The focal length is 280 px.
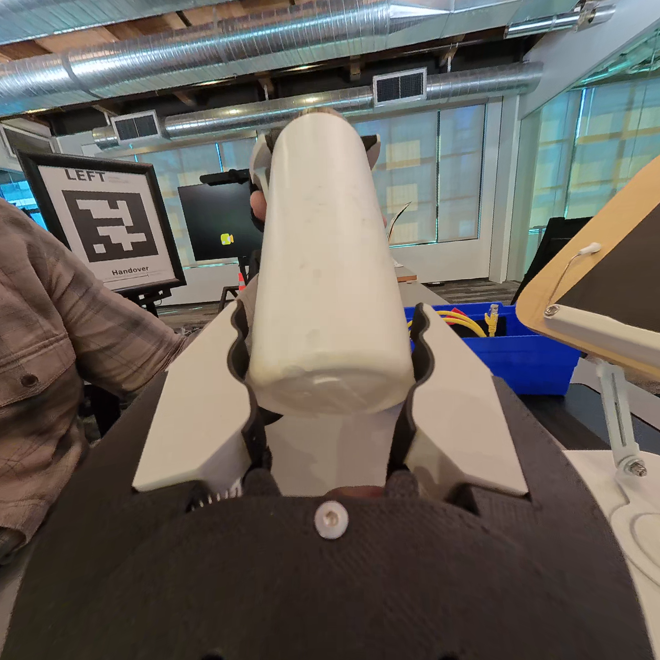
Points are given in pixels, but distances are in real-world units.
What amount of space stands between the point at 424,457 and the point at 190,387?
68mm

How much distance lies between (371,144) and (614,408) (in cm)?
30.8

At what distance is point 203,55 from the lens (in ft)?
8.634

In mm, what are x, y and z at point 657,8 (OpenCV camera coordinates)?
(2663, -2613, 2252)

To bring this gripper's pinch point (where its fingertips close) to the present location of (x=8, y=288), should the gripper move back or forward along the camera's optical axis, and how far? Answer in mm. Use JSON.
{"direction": "forward", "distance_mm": 133}

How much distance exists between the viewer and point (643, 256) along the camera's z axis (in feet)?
0.719

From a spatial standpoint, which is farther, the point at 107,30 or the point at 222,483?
the point at 107,30

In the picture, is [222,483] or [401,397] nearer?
[222,483]

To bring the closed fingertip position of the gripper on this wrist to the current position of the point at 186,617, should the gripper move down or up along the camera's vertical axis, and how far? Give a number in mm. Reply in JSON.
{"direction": "down", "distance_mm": 56}

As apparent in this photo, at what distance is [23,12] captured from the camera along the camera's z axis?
2066 mm

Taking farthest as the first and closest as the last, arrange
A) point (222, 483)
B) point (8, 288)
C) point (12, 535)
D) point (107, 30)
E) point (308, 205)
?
1. point (107, 30)
2. point (8, 288)
3. point (12, 535)
4. point (308, 205)
5. point (222, 483)

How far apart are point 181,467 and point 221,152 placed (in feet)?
19.258

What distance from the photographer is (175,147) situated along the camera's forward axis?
4.721 m

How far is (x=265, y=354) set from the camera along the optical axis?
10.1 centimetres

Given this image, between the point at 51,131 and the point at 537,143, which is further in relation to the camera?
the point at 51,131

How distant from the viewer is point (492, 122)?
423.5 centimetres

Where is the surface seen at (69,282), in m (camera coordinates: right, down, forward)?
(-0.312, -0.056, 0.331)

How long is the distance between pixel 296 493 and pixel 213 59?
12.493 ft

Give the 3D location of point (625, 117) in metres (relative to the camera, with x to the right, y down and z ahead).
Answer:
(4.171, -3.003, 3.905)

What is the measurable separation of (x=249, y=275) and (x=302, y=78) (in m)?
3.486

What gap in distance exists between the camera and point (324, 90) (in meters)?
4.032

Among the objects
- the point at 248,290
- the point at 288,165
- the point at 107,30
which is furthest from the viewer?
the point at 107,30

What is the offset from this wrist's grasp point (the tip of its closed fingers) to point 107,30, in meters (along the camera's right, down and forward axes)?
(-2.283, -3.050, 2.683)

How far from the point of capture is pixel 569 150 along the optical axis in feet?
13.478

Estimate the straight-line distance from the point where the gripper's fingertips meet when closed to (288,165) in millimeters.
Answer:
82

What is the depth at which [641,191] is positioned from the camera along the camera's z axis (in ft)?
0.859

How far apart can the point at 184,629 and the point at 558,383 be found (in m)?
0.514
